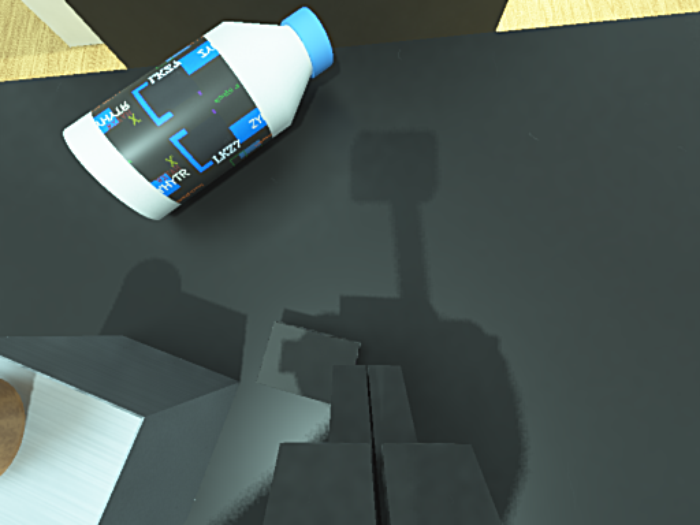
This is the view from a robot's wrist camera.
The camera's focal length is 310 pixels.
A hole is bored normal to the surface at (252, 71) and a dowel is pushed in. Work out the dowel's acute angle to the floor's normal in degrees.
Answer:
37
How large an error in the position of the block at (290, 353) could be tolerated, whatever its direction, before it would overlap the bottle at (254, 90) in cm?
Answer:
8
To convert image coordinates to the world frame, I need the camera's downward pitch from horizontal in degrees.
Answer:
77
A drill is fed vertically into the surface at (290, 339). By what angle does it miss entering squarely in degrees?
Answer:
0
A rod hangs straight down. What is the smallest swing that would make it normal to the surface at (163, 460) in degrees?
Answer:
90
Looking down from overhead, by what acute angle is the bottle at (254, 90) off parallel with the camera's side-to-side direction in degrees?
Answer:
38
